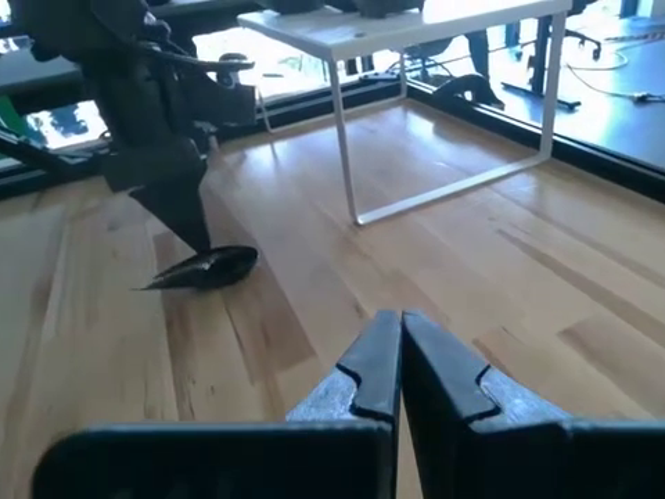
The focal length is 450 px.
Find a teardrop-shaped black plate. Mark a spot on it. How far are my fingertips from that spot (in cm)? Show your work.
Where the fingertips would meet: at (404, 328), depth: about 10.9 cm
Teardrop-shaped black plate: at (215, 269), depth: about 35.6 cm
Ahead = object depth - fingertip depth = 35.6 - 10.9 = 24.7 cm
Right of the fingertips: about -12.5 cm
Down from the fingertips: about -0.4 cm
Distance = sqrt(ahead^2 + right^2 + down^2) = sqrt(24.7^2 + (-12.5)^2 + (-0.4)^2) = 27.7 cm
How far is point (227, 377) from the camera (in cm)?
28.0
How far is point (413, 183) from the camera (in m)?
0.471
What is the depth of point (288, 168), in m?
0.541
